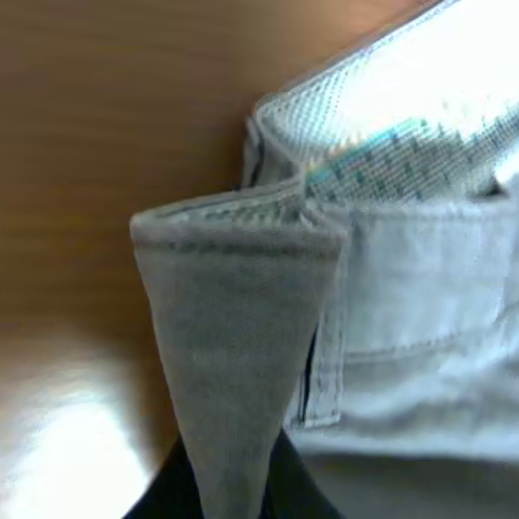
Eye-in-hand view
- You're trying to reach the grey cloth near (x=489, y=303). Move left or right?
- right
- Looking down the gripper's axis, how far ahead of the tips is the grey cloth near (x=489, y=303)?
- 6.8 cm
